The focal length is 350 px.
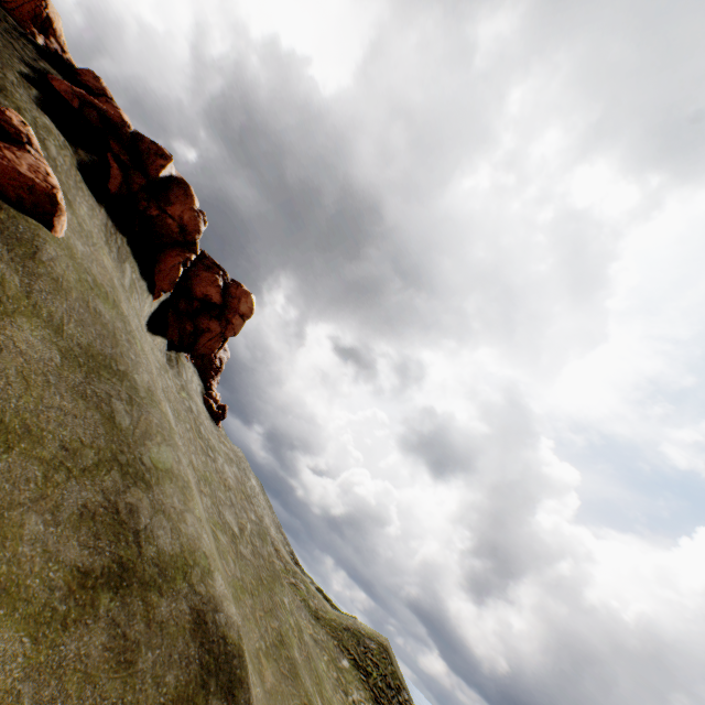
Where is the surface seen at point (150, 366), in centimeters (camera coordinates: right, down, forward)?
(-948, 65, 1653)

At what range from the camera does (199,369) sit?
105ft

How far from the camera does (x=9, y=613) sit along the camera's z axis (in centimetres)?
655

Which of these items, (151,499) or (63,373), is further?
(151,499)

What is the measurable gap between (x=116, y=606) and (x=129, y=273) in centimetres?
1593

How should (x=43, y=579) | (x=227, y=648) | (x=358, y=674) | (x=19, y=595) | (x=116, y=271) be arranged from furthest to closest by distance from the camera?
(x=358, y=674) > (x=116, y=271) > (x=227, y=648) > (x=43, y=579) > (x=19, y=595)

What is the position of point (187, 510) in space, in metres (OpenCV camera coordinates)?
(-6.37, 6.11, 13.62)

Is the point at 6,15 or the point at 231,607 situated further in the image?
the point at 6,15

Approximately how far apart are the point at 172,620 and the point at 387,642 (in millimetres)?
43007

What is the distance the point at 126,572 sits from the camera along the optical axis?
9352mm

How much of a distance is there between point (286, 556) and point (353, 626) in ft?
38.8

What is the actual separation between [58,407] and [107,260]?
8800 mm

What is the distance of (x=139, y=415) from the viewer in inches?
516

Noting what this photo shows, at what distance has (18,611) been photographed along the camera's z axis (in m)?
6.71

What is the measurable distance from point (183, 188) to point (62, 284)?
14651 mm

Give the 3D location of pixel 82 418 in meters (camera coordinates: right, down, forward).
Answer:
(-8.01, 1.94, 10.44)

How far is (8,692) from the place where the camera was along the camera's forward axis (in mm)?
5965

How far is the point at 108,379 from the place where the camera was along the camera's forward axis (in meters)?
12.2

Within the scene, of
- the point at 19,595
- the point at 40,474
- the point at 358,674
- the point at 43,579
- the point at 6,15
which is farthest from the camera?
the point at 358,674

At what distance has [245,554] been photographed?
21.7 meters

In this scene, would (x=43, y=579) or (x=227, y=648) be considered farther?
(x=227, y=648)

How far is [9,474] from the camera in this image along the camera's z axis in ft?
25.1

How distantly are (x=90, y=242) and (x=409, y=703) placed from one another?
157 ft
